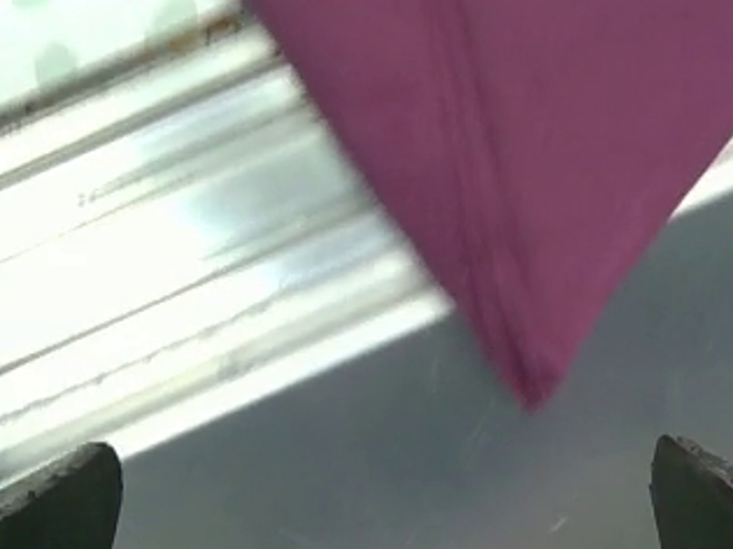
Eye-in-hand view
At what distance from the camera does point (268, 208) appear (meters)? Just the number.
0.270

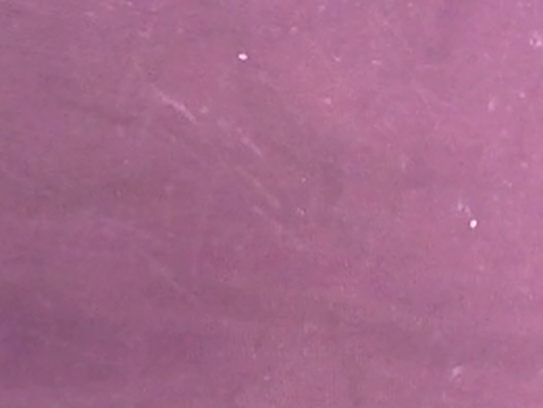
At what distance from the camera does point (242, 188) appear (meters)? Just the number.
0.227

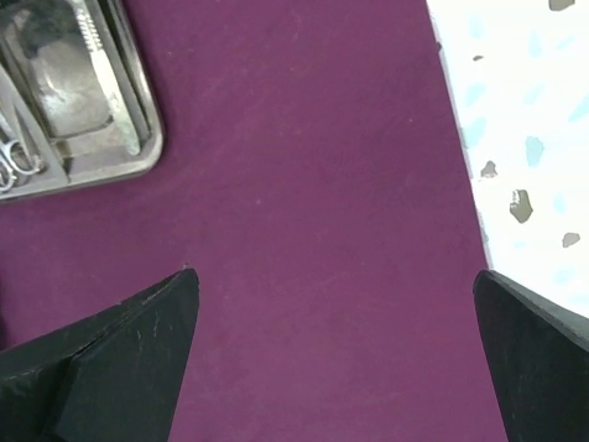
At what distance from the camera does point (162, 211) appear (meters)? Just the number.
0.367

